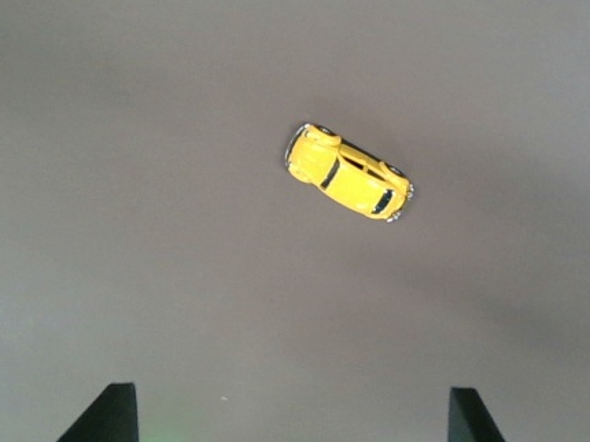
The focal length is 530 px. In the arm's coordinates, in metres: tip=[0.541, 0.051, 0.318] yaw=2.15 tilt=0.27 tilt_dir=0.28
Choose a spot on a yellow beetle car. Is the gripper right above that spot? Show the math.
Yellow beetle car: pixel (354, 179)
Where the gripper would land: (344, 145)
Offset right in the picture ≈ 0.009 m
Offset up in the picture ≈ -0.023 m
Picture right, in the arm's axes = (cos(yaw), sin(yaw)) = (cos(2.15), sin(2.15)) = (-0.547, 0.837)
Picture up, in the arm's axes = (-sin(yaw), cos(yaw)) = (-0.837, -0.547)
Move = offset right × picture right + offset up × picture up = 0.009 × (-0.547, 0.837) + (-0.023) × (-0.837, -0.547) = (0.014, 0.020) m
Target = tip + move = (0.541, 0.051) + (0.014, 0.020) = (0.555, 0.071) m
Length of the move = √(0.014² + 0.020²) = 0.024 m
Lined up (within 0.02 m)? 0.024 ≥ 0.02, so no
